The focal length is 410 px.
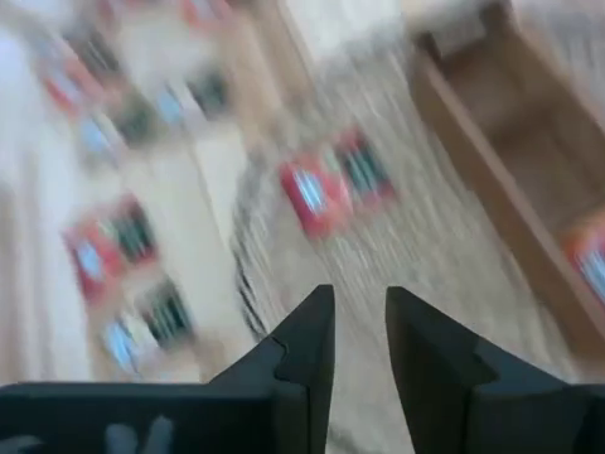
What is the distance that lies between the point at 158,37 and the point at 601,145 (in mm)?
412

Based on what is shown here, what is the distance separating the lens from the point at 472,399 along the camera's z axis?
0.06 metres

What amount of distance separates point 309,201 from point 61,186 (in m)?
0.25

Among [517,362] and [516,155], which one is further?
[516,155]

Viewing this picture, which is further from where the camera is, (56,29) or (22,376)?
(56,29)

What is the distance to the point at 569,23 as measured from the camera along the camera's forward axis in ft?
1.04

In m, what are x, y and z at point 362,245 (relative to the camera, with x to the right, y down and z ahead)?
(0.045, 0.014, 0.304)

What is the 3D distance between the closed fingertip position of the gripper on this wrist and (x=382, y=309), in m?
0.19

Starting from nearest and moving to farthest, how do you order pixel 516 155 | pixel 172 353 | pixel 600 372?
pixel 600 372 → pixel 516 155 → pixel 172 353

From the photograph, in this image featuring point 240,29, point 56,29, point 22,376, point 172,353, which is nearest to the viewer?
point 172,353

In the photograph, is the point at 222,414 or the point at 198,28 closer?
the point at 222,414

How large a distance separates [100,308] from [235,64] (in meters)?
0.25

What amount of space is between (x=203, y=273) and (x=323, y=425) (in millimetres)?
265

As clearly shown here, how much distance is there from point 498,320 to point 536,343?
0.03 metres

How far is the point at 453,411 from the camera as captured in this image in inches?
2.50

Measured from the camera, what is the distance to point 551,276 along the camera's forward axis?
0.780 feet

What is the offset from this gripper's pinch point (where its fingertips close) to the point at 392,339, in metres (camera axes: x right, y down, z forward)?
(0.006, 0.008, -0.012)

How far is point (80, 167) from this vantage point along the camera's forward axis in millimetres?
402

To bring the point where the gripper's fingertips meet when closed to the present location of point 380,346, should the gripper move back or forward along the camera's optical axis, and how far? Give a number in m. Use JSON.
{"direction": "forward", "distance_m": 0.171}

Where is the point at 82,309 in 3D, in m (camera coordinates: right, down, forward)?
(-0.185, 0.070, 0.351)

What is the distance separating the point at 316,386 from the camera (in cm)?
6.7

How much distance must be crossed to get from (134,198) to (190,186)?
0.183ft

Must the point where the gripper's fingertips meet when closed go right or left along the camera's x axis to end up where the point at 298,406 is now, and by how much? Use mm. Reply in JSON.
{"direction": "left", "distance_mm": 16}

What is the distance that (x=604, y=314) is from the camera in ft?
0.69

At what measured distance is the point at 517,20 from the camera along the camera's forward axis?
10.73 inches

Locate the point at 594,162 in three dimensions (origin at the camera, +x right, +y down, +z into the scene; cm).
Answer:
(19.0, -4.2, 25.6)

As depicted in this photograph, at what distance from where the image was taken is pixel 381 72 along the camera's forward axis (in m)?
0.35
